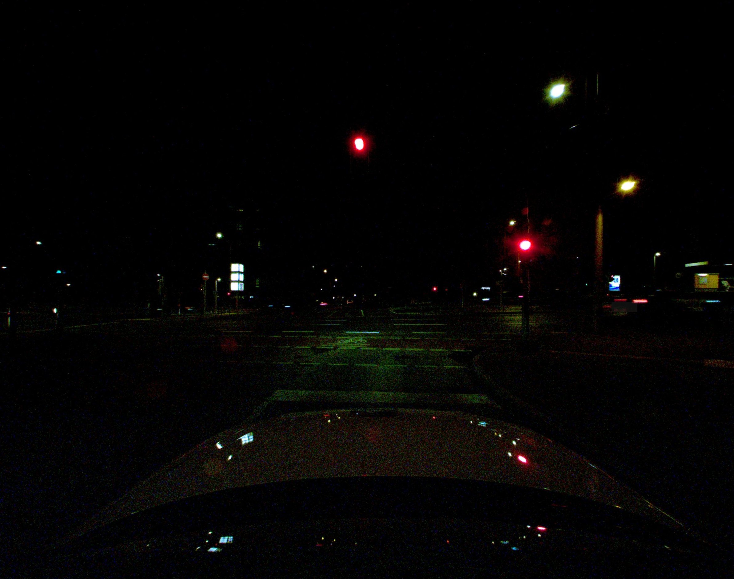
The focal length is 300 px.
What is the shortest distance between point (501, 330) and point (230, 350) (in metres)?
11.3

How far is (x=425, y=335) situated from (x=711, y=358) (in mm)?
7753

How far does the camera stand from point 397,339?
36.1 ft

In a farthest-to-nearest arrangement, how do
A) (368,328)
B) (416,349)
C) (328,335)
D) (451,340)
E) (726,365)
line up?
(368,328) > (328,335) > (451,340) > (416,349) > (726,365)

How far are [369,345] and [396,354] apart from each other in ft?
5.60

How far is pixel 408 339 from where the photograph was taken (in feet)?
36.2

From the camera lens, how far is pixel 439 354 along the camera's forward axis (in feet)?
26.8

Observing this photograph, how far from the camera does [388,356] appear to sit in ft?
25.8

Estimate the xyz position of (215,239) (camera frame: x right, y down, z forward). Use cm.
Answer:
(-3054, -988, 6056)

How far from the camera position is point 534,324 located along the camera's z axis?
1574cm

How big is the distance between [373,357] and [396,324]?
29.7 ft

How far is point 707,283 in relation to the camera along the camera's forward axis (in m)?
31.4

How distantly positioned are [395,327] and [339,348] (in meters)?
6.83

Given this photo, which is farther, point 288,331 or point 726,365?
point 288,331

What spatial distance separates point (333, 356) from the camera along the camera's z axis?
26.1ft

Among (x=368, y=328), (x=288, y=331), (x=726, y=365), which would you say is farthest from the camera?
(x=368, y=328)

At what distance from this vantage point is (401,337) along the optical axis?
456 inches

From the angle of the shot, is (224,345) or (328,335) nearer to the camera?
(224,345)

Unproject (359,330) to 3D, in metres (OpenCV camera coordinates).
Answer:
(-0.37, 1.93, 14.19)

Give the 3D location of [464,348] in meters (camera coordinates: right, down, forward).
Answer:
(2.99, 1.81, 9.11)

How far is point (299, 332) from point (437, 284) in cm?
4032

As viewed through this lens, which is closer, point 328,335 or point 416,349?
point 416,349

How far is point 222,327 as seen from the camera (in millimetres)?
16616
